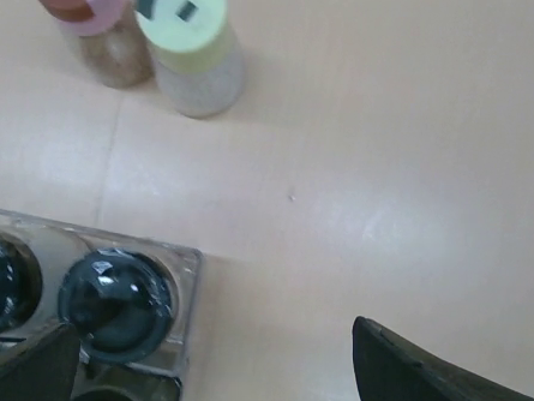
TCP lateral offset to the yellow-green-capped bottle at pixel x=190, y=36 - left: 0.014 metres
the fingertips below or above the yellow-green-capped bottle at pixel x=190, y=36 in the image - below
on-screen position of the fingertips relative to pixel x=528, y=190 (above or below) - below
